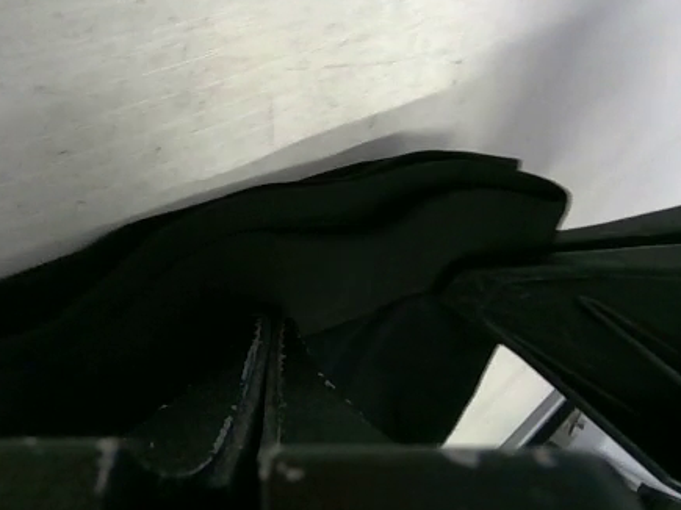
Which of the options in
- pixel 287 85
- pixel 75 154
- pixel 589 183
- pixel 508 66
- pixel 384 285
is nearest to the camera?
pixel 75 154

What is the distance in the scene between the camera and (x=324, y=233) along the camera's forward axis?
14.5 centimetres

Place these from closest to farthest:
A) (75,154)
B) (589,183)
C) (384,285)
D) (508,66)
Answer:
(75,154), (384,285), (508,66), (589,183)

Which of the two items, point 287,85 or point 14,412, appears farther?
point 287,85

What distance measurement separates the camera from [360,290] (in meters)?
0.160

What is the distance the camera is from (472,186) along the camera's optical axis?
16.0cm

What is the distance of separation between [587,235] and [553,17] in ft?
0.270

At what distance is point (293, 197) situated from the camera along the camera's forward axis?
13.8 cm

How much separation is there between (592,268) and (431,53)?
0.069m

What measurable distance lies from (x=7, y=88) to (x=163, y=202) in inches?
1.48

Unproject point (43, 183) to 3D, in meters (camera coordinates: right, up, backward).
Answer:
(-0.050, 0.012, -0.099)

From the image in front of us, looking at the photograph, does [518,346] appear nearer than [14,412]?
No

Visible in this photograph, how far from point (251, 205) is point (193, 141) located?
1.9cm

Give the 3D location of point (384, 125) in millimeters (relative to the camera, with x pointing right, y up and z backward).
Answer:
(11, 34, -164)

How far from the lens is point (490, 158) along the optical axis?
0.538ft

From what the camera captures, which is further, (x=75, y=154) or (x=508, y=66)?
(x=508, y=66)

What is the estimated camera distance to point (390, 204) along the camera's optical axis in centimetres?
15.5

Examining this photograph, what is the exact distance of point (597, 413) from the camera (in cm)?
16.7

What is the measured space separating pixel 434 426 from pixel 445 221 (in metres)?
0.091

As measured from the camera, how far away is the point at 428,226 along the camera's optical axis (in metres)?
0.160

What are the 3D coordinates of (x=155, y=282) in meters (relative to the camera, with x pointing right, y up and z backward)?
(-0.036, -0.005, -0.119)

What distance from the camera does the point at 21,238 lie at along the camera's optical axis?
100mm

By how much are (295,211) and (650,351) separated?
3.82 inches
